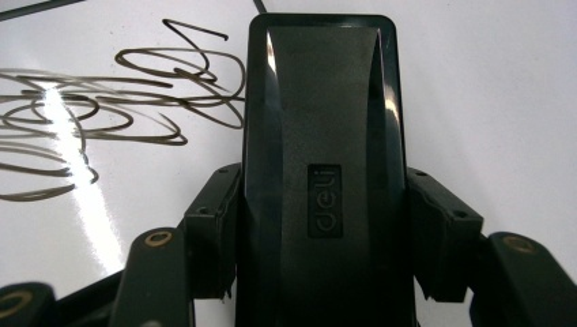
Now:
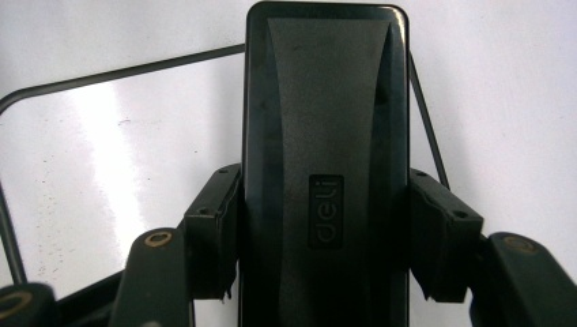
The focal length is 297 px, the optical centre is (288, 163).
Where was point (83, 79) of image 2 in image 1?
out of view
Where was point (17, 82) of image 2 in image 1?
out of view
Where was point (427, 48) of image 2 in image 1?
out of view
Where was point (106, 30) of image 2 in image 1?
out of view
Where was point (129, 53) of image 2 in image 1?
out of view
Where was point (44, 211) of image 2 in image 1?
out of view
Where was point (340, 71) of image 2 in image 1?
moved
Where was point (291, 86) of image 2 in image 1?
moved
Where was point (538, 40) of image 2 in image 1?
out of view
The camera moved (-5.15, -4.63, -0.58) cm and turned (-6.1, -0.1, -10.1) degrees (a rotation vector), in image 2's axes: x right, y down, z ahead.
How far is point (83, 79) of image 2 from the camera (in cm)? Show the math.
In image 1: out of view, so can't triangulate
Depth by eye ≈ 10.6 cm
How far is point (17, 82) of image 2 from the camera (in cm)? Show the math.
In image 1: out of view, so can't triangulate
Depth by eye ≈ 10.4 cm
